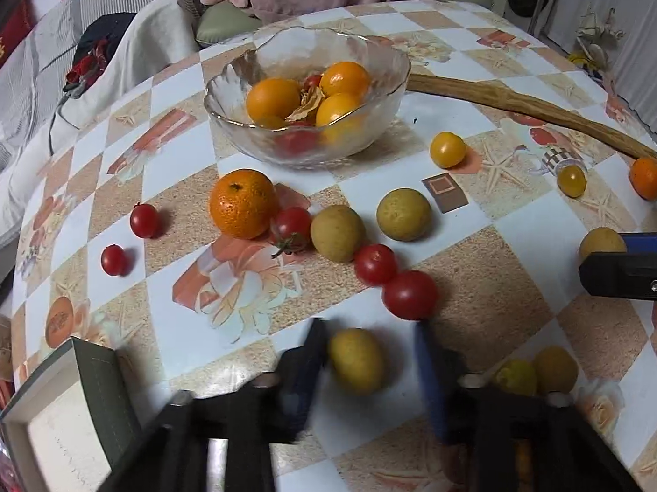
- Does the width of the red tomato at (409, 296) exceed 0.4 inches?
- Yes.
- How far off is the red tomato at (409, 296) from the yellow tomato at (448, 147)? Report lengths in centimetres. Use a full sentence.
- A string stretched from the yellow tomato at (448, 147) to the red tomato at (409, 296) would measure 9.4 centimetres.
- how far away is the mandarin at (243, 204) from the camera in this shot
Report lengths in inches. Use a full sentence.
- The mandarin at (243, 204) is at a depth of 5.0 inches.
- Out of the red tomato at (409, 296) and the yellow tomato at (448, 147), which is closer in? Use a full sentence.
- Between the red tomato at (409, 296) and the yellow tomato at (448, 147), the one closer to the camera is the red tomato.
